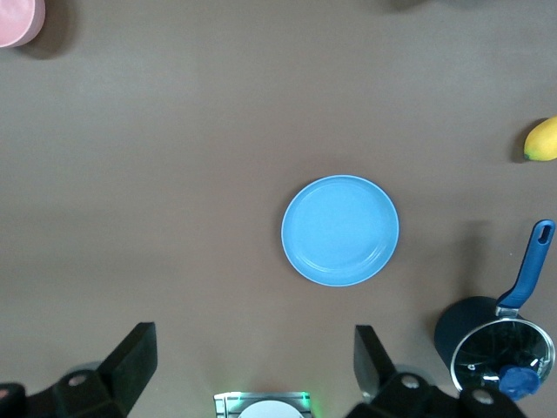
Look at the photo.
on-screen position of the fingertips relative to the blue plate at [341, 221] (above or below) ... below
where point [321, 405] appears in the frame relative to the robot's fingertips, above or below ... below
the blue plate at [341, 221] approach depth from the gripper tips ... 42.0cm
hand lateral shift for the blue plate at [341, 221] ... right 12.0cm
